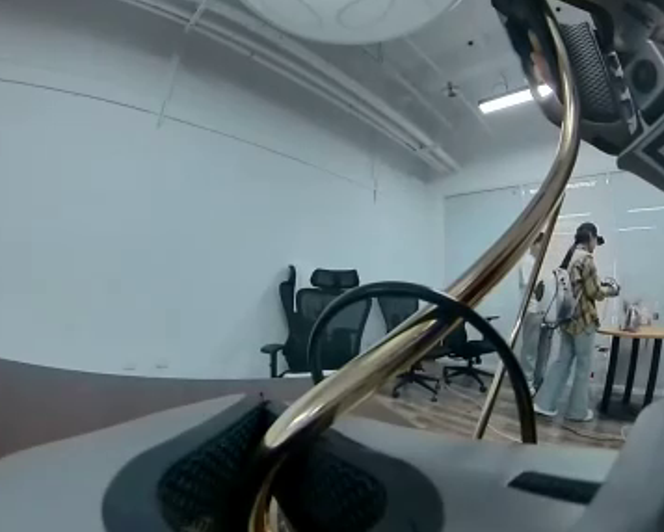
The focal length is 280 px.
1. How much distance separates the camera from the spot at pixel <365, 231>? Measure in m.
Depth: 3.108 m.
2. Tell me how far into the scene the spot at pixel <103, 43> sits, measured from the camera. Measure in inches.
I'd estimate 47.3 in.
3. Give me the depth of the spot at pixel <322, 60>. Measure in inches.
Looks like 73.5 in.
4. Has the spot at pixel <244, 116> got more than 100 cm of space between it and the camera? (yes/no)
yes
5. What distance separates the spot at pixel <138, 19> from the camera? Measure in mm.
1349 mm from the camera.
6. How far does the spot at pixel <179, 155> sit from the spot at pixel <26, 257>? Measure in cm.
The distance is about 121.8 cm.
